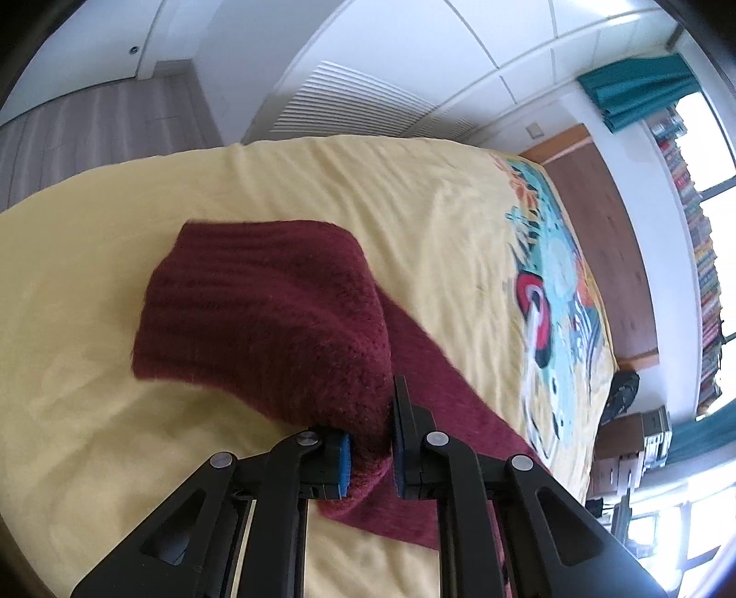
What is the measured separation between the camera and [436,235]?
1.101 ft

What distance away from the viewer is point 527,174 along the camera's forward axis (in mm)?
947

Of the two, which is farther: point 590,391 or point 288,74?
point 590,391

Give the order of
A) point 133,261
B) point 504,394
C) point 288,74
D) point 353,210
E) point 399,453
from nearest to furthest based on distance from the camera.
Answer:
point 399,453 → point 133,261 → point 353,210 → point 504,394 → point 288,74

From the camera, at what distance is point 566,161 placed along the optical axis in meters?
1.10

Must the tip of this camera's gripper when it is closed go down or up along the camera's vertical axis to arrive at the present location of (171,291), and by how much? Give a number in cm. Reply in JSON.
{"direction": "up", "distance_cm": 4.4}

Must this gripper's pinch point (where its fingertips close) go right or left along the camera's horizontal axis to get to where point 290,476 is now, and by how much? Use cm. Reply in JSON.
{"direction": "left", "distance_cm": 1.9}

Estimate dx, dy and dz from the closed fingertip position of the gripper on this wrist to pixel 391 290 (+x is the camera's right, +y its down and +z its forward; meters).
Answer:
(0.019, -0.052, 0.135)

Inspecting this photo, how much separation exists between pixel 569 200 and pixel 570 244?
353 mm

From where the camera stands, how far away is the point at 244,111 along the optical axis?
602 millimetres

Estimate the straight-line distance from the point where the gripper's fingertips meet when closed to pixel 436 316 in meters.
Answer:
0.17

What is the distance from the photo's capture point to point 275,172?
0.25 metres

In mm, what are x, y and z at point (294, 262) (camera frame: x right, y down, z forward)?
(-40, -24, 143)

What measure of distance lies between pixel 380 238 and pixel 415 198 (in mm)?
97

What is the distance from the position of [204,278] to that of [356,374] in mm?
100

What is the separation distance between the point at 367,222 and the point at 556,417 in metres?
0.56

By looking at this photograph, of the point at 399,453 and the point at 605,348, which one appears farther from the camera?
the point at 605,348

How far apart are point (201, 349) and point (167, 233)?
0.389 ft

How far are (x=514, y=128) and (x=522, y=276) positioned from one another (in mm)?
1306

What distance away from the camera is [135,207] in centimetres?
15.7

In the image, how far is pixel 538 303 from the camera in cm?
51.6

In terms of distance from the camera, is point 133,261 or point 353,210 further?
point 353,210

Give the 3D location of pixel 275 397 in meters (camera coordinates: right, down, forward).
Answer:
(-0.035, 0.032, 0.096)

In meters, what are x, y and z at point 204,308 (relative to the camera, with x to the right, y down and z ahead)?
(-0.081, 0.000, 0.121)

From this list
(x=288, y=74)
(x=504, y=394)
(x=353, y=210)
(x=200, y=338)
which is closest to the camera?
(x=200, y=338)

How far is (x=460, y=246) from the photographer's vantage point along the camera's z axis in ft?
1.21

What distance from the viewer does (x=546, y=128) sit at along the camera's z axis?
1.11 meters
